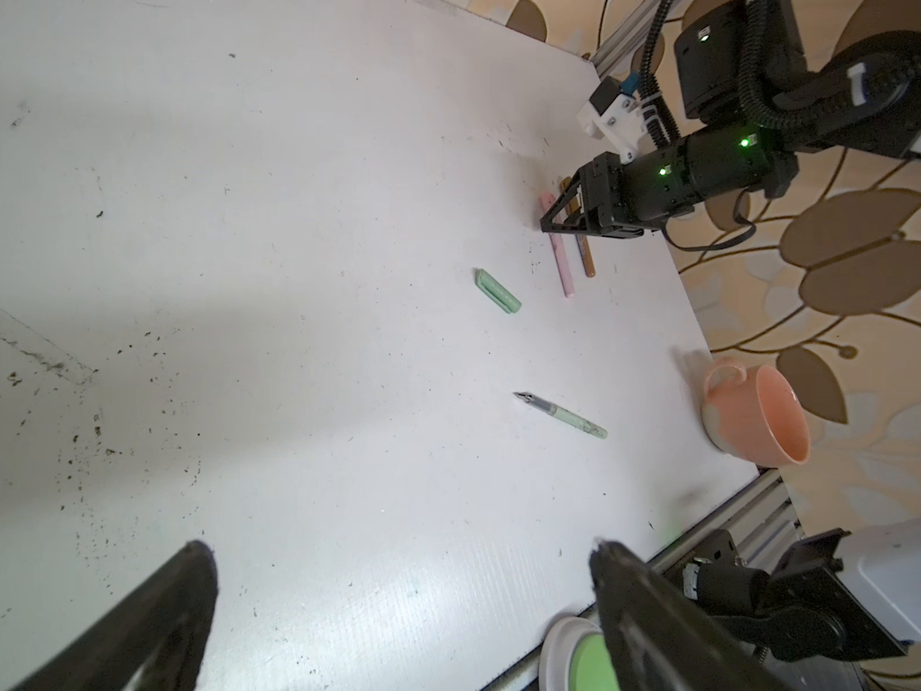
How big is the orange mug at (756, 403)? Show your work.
Real size ≈ 11.8 cm
Edges: (750, 461), (761, 365)
Apparent size = √((761 − 750)² + (461 − 365)²) = 97 px
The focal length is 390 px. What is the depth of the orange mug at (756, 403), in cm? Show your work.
Depth = focal length × real size / apparent size = 390 × 11.8 / 97 = 47.4 cm
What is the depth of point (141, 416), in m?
0.239
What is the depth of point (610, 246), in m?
0.552
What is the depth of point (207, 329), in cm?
27.1
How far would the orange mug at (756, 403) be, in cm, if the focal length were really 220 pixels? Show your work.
Depth = focal length × real size / apparent size = 220 × 11.8 / 97 = 26.8 cm
